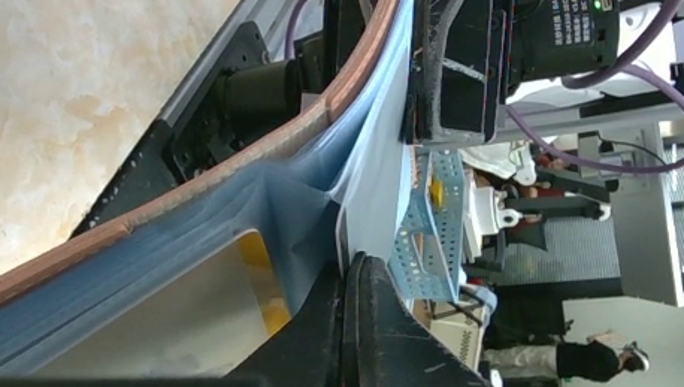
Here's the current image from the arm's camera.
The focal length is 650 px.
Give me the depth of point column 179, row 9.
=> 48.0 centimeters
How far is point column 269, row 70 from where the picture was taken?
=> 49.2 centimeters
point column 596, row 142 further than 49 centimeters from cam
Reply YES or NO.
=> YES
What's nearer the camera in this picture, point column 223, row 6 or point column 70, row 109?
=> Point column 70, row 109
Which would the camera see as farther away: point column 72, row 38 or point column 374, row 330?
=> Point column 72, row 38
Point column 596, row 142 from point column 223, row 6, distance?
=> 70.1 centimeters
